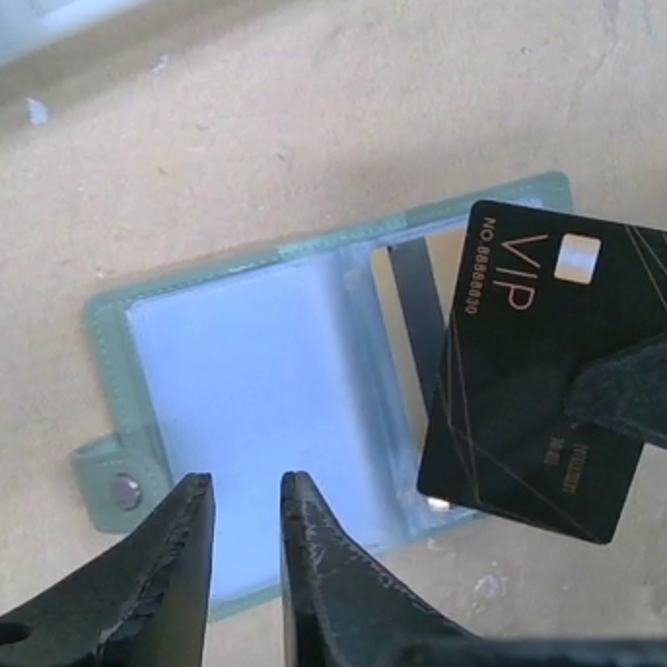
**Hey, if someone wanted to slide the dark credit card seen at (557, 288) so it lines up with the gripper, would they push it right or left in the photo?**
left

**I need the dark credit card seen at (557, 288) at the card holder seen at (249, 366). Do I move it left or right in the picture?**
left

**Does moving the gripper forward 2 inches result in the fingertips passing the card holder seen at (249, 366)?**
no

